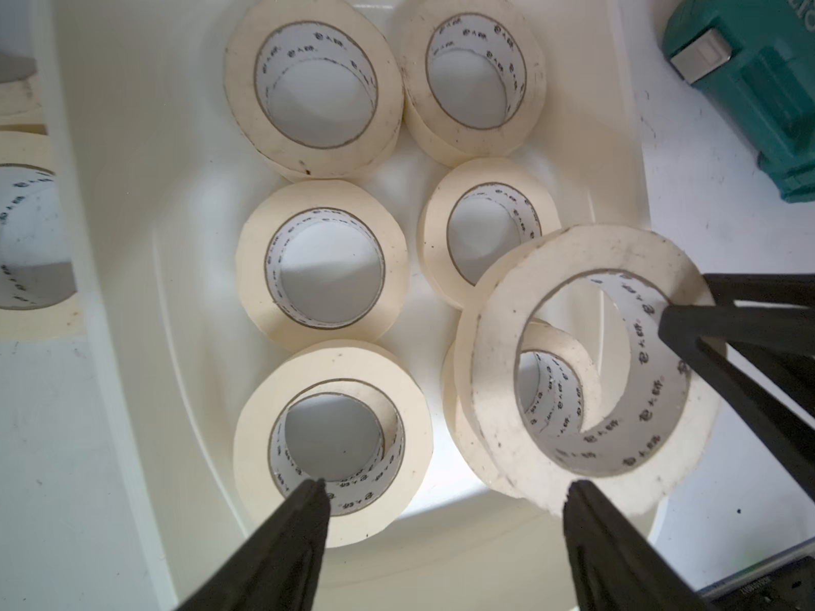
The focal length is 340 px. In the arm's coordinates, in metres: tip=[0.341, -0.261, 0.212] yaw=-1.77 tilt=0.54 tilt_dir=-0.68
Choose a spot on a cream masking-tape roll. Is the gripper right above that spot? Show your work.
Cream masking-tape roll: at (478, 26)
Spot straight below the gripper: (395, 389)
Offset right in the image: about 0.070 m
Offset up in the image: about 0.252 m
Image right, in the arm's axes = (cos(yaw), sin(yaw)) = (cos(-1.77), sin(-1.77)) = (-0.198, -0.980)
Image up, in the arm's axes = (-sin(yaw), cos(yaw)) = (0.980, -0.198)
Move = offset right * image right + offset up * image up = 0.070 * (-0.198, -0.980) + 0.252 * (0.980, -0.198) = (0.233, -0.118) m
Goal = tip + move = (0.341, -0.261) + (0.233, -0.118) = (0.574, -0.379) m
Length of the move = sqrt(0.233^2 + (-0.118)^2) = 0.261 m
Lined up (within 0.02 m)? 0.261 >= 0.02, so no
